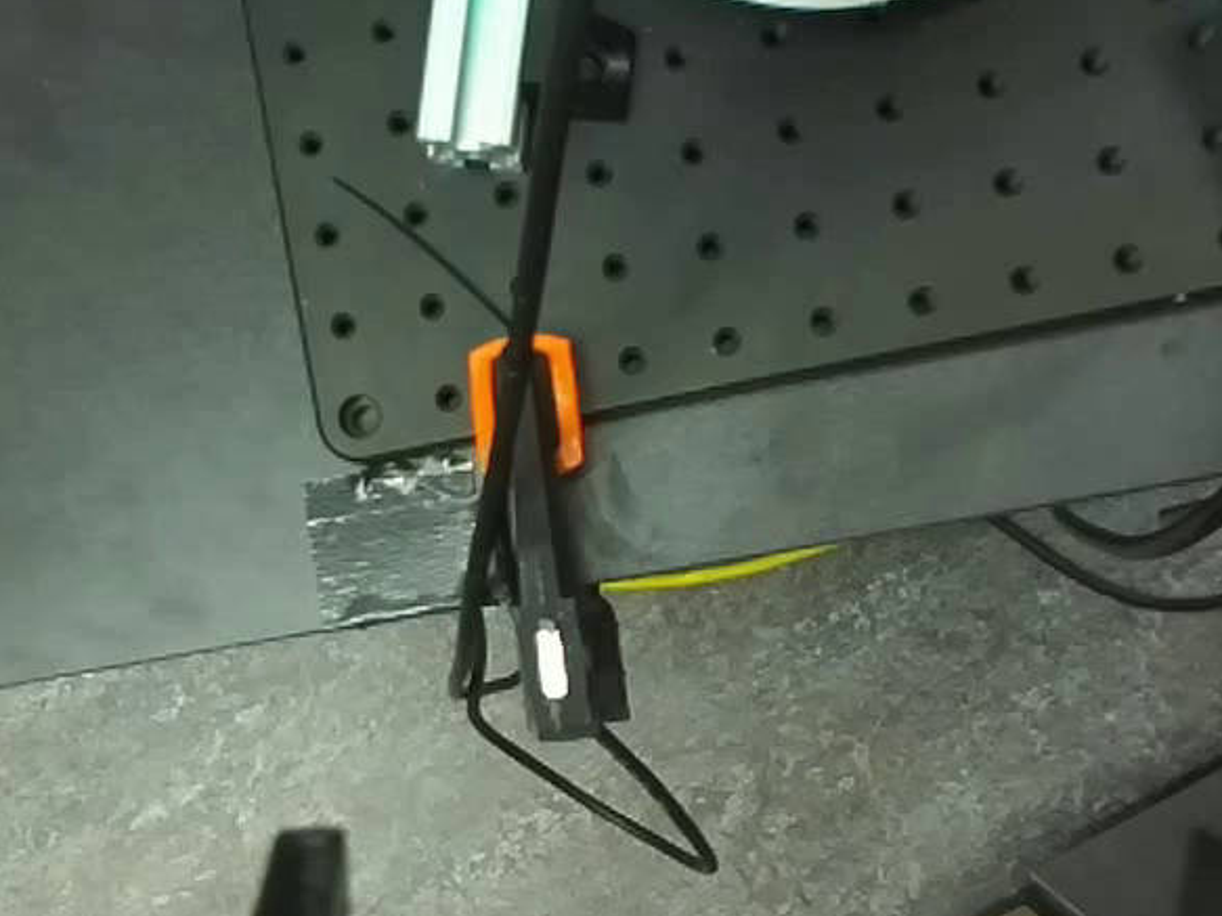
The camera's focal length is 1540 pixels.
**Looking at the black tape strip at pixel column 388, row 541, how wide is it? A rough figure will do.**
0.05 metres.

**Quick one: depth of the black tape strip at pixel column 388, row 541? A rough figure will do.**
0.45 metres.

